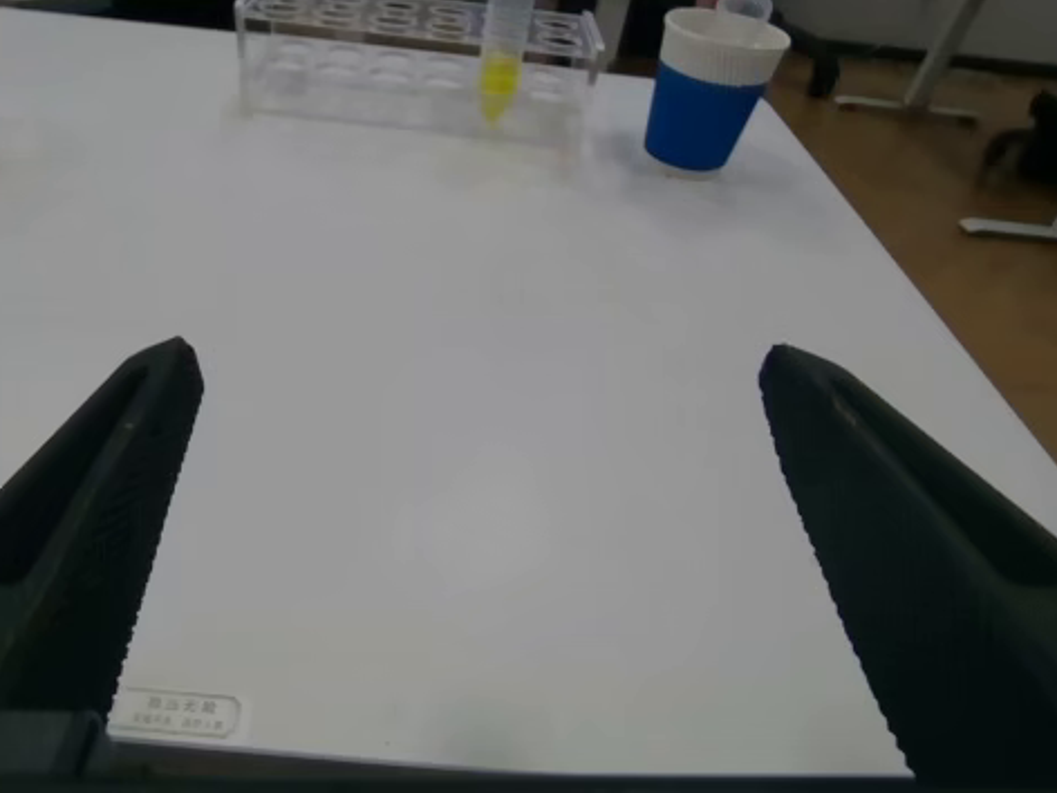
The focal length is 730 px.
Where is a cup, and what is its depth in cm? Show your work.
Position in the image: (724, 50)
Opposite edges: (657, 83), (756, 100)
Span in pixels = sqrt((756 - 657)**2 + (100 - 83)**2) = 100 px
True span ~ 6.2 cm
Distance from the camera = focal length * true span / span in pixels = 730 * 6.2 / 100 = 45.3 cm
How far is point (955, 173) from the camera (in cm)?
235.9
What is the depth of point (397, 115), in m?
0.515
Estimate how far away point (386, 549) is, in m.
0.260
